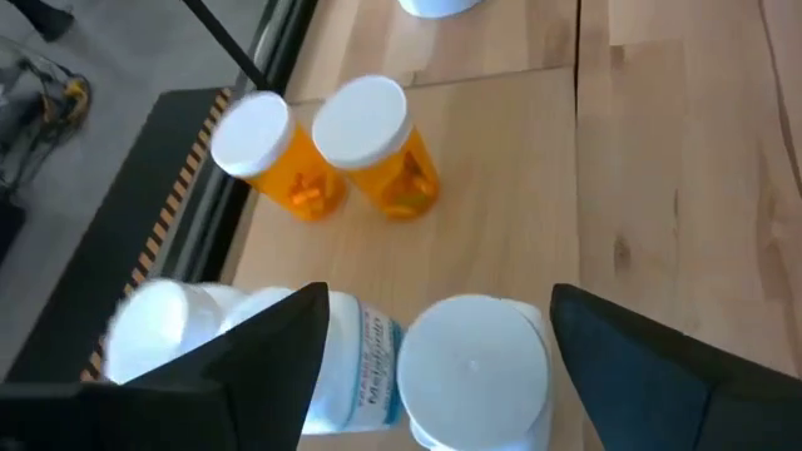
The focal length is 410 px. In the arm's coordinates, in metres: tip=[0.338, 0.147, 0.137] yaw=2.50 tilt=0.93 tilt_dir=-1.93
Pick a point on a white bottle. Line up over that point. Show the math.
White bottle: pixel (476, 368)
Where the gripper would land: (444, 303)
Offset right in the picture: about 0.006 m
Offset up in the picture: about -0.018 m
Picture right, in the arm's axes = (cos(yaw), sin(yaw)) = (cos(2.50), sin(2.50)) = (-0.801, 0.598)
Picture up, in the arm's axes = (-sin(yaw), cos(yaw)) = (-0.598, -0.801)
Move = offset right * picture right + offset up * picture up = 0.006 * (-0.801, 0.598) + (-0.018) * (-0.598, -0.801) = (0.006, 0.018) m
Target = tip + move = (0.338, 0.147) + (0.006, 0.018) = (0.344, 0.165) m
Length of the move = sqrt(0.006^2 + 0.018^2) = 0.019 m
Lined up before moving (within 0.02 m)? 0.019 < 0.02, so yes
